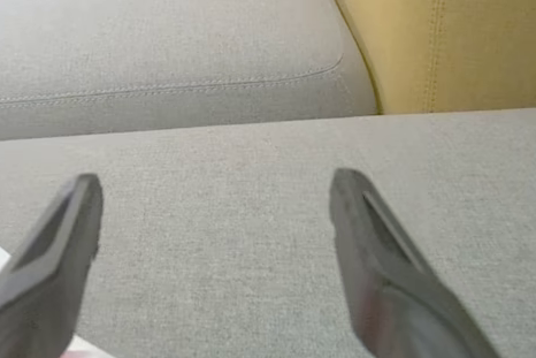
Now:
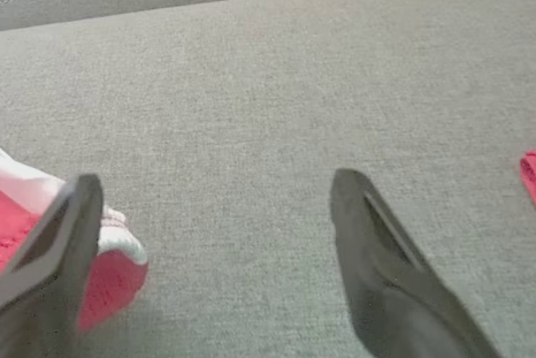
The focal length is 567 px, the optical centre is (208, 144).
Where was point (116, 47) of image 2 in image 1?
[158, 172]
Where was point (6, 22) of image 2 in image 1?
[49, 123]
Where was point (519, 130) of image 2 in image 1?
out of view
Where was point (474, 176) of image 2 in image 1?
out of view
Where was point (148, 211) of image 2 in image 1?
out of view
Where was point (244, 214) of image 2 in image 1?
out of view
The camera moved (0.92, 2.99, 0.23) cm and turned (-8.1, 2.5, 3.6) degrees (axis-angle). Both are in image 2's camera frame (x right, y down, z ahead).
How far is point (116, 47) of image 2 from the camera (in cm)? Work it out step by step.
Match in image 1: (158, 172)
Lens distortion: small
With the camera's turn undone = (158, 172) rotated by (8.1, -2.5, -3.6) degrees = (132, 96)
Disparity in y = 96 − 47 = 49 px
Pixels from centre = 96 − 144 = -48 px
Depth = (focal length × move down − pixels from centre × move ahead) / disparity = (567 × 2.99 − (-48) × 0.23) / 49 = (1695.33 − (-11.04)) / 49 = 1706.37 / 49 = 34.8 cm
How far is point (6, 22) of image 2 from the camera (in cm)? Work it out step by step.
Match in image 1: (49, 123)
Lens distortion: small
With the camera's turn undone = (49, 123) rotated by (8.1, -2.5, -3.6) degrees = (16, 52)
Disparity in y = 52 − 22 = 30 px
Pixels from centre = 52 − 144 = -92 px
Depth = (focal length × move down − pixels from centre × move ahead) / disparity = (567 × 2.99 − (-92) × 0.23) / 30 = (1695.33 − (-21.16)) / 30 = 1716.49 / 30 = 57.2 cm
